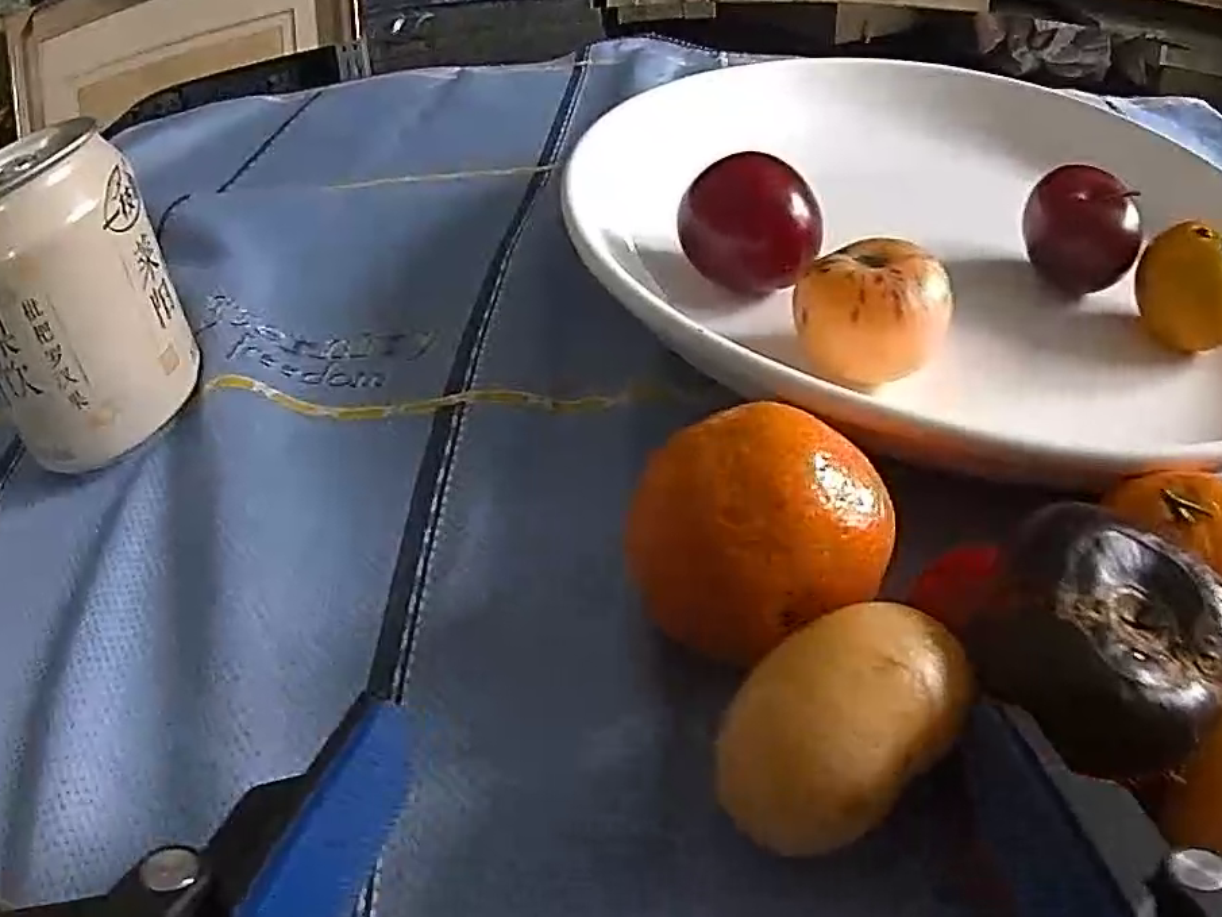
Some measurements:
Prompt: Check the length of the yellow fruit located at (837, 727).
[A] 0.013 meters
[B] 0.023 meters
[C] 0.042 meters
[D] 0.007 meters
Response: [C] 0.042 meters

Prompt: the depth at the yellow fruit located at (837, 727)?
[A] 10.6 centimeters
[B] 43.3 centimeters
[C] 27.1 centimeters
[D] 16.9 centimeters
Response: [A] 10.6 centimeters

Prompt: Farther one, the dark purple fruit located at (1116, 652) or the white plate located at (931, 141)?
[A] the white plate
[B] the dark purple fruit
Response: [A] the white plate

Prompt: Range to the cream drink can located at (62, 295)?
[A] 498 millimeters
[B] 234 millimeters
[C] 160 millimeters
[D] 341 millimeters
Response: [C] 160 millimeters

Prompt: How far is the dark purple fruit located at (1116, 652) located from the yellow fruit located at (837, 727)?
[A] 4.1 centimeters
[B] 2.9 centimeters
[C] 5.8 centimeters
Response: [A] 4.1 centimeters

